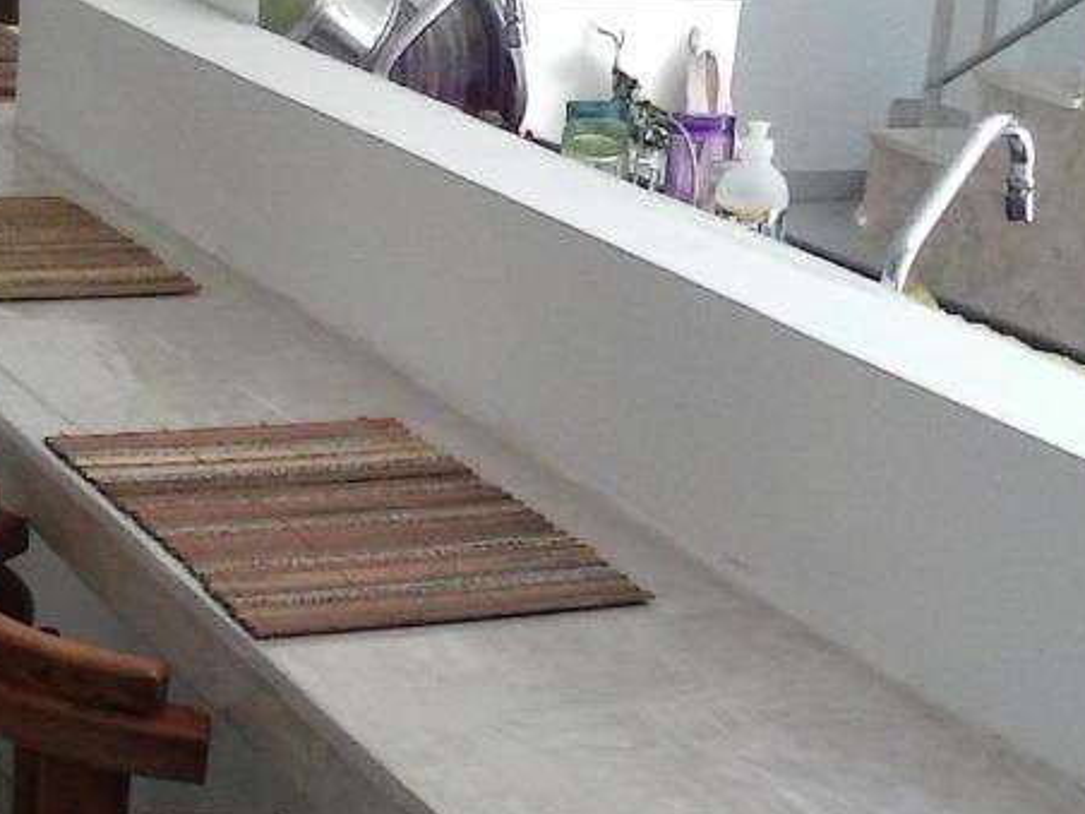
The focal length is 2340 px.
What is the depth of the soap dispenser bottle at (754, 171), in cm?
233.4
